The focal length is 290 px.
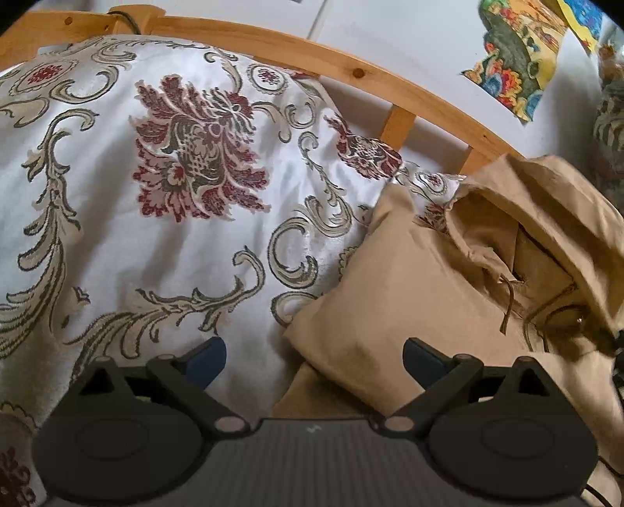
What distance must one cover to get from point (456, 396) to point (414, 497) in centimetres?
4.0

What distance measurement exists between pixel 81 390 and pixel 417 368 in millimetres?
132

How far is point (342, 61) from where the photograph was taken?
0.42m

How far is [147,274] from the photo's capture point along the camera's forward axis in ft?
0.48

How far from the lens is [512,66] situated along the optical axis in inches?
20.46

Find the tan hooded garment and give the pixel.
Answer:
(460,281)

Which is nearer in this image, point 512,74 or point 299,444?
point 299,444

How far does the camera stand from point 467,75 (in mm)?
543

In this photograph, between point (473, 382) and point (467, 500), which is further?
point (473, 382)

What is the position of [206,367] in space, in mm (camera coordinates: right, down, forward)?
(-48, 41, 116)

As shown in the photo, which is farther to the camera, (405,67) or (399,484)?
(405,67)

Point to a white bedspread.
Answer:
(155, 194)

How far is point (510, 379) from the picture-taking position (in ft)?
0.23

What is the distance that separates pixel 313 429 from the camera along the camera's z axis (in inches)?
2.33

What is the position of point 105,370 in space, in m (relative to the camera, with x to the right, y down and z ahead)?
(-0.070, 0.032, 0.074)

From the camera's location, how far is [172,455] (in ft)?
0.15

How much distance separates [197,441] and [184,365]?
0.05m

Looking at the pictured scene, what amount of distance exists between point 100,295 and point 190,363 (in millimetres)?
70

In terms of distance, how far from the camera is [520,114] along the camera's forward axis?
0.60 metres
